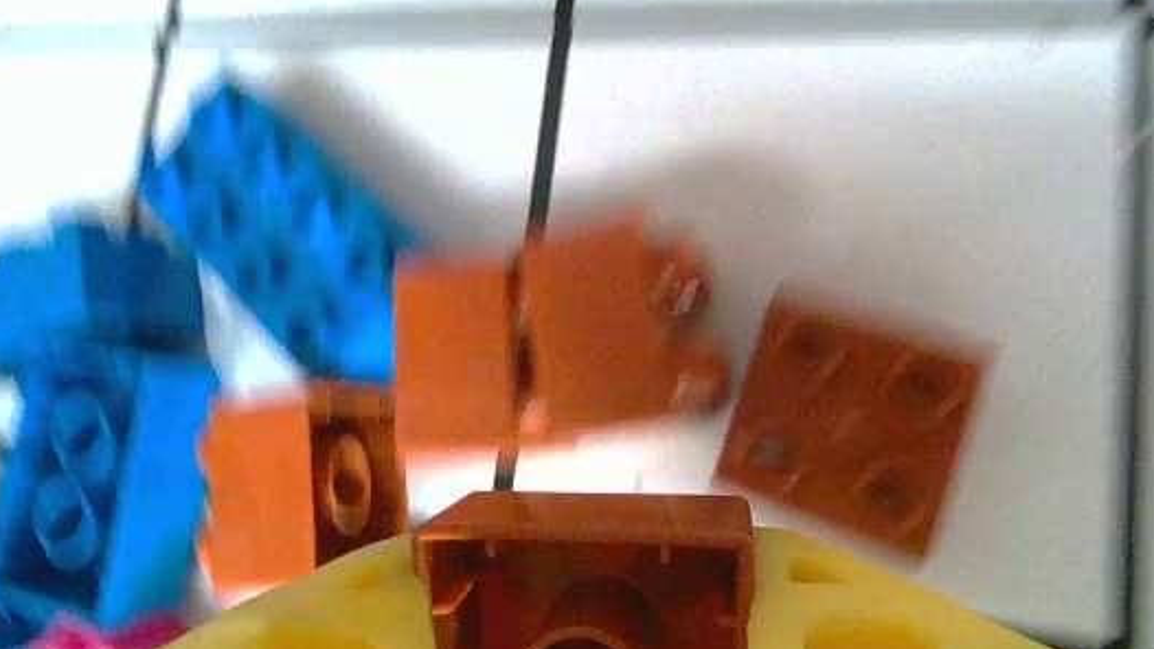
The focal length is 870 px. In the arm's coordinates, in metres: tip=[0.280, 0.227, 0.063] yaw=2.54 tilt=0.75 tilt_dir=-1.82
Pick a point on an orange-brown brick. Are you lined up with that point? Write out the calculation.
Orange-brown brick: at (306, 483)
Where the gripper would land if lowered vertically: (695, 542)
Error right in the image ≈ -0.055 m
Error up in the image ≈ 0.012 m
Image right, in the arm's axes = (cos(yaw), sin(yaw)) = (cos(2.54), sin(2.54)) = (-0.824, 0.566)
Image up, in the arm's axes = (-sin(yaw), cos(yaw)) = (-0.566, -0.824)
Move = error right × image right + error up × image up = -0.055 × (-0.824, 0.566) + 0.012 × (-0.566, -0.824) = (0.039, -0.041) m
Goal = tip + move = (0.280, 0.227) + (0.039, -0.041) = (0.319, 0.186) m
Length of the move = √(0.039² + (-0.041)²) = 0.057 m
Lined up (within 0.02 m)? 0.057 ≥ 0.02, so no
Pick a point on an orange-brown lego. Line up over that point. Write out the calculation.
Orange-brown lego: at (589, 615)
Where the gripper would land if lowered vertically: (695, 542)
Error right in the image ≈ 0.007 m, after correcting for the viewing angle (in raw pixels, the point is left of the landing spot)
Error up in the image ≈ 0.001 m
Image right, in the arm's axes = (cos(yaw), sin(yaw)) = (cos(2.54), sin(2.54)) = (-0.824, 0.566)
Image up, in the arm's axes = (-sin(yaw), cos(yaw)) = (-0.566, -0.824)
Move = error right × image right + error up × image up = 0.007 × (-0.824, 0.566) + 0.001 × (-0.566, -0.824) = (-0.006, 0.003) m
Goal = tip + move = (0.280, 0.227) + (-0.006, 0.003) = (0.274, 0.230) m
Length of the move = √((-0.006)² + 0.003²) = 0.007 m
Lined up to begin with (within 0.02 m)? 0.007 < 0.02, so yes
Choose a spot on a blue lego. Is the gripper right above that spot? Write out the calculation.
Blue lego: at (249, 194)
Where the gripper would land if lowered vertically: (695, 542)
Error right in the image ≈ -0.078 m
Error up in the image ≈ 0.066 m
Image right, in the arm's axes = (cos(yaw), sin(yaw)) = (cos(2.54), sin(2.54)) = (-0.824, 0.566)
Image up, in the arm's axes = (-sin(yaw), cos(yaw)) = (-0.566, -0.824)
Move = error right × image right + error up × image up = -0.078 × (-0.824, 0.566) + 0.066 × (-0.566, -0.824) = (0.027, -0.099) m
Goal = tip + move = (0.280, 0.227) + (0.027, -0.099) = (0.307, 0.128) m
Length of the move = √(0.027² + (-0.099)²) = 0.103 m
Lined up (within 0.02 m)? 0.103 ≥ 0.02, so no
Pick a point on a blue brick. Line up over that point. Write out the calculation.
Blue brick: at (97, 505)
Where the gripper would land if lowered vertically: (695, 542)
Error right in the image ≈ -0.109 m
Error up in the image ≈ 0.008 m
Image right, in the arm's axes = (cos(yaw), sin(yaw)) = (cos(2.54), sin(2.54)) = (-0.824, 0.566)
Image up, in the arm's axes = (-sin(yaw), cos(yaw)) = (-0.566, -0.824)
Move = error right × image right + error up × image up = -0.109 × (-0.824, 0.566) + 0.008 × (-0.566, -0.824) = (0.085, -0.068) m
Goal = tip + move = (0.280, 0.227) + (0.085, -0.068) = (0.365, 0.159) m
Length of the move = √(0.085² + (-0.068)²) = 0.109 m
Lined up to begin with (within 0.02 m)? 0.109 ≥ 0.02, so no
